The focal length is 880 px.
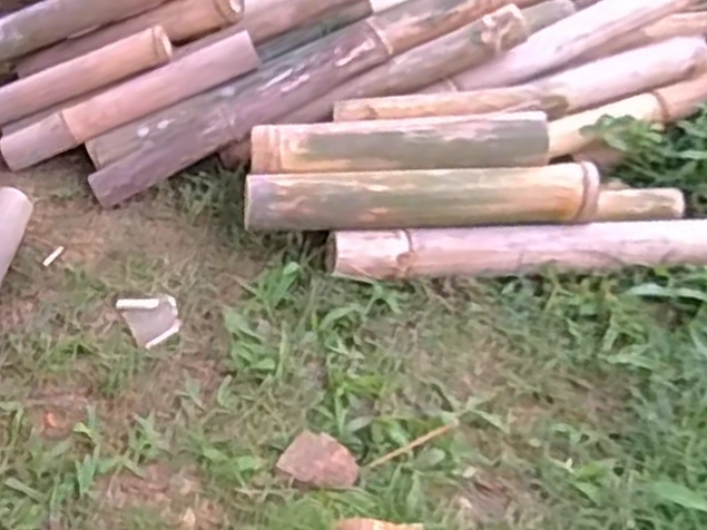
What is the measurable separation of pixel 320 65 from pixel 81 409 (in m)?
0.576

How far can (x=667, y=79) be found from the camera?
1.366 m

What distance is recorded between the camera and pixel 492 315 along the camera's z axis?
46.77 inches

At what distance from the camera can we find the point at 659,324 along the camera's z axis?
3.905 feet

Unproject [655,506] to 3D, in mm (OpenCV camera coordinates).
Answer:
(284, 240, 1000)

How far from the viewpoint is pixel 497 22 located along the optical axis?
1291 millimetres

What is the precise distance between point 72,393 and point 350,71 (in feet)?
1.932

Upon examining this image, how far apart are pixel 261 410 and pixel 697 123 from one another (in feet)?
2.397

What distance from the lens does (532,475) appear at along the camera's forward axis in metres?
1.046

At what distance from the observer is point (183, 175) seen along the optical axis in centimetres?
127.5

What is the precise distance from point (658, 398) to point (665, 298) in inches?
6.03

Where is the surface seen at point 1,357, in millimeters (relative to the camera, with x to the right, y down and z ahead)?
(-440, 119, 1039)

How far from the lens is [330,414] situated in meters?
1.037

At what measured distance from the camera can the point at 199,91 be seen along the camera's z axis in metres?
1.273

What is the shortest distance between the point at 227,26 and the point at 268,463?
0.670 meters

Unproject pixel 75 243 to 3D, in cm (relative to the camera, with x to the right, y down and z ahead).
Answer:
(-39.3, -3.0, 119.0)

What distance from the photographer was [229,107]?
1239 millimetres

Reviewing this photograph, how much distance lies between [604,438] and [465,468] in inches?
6.64
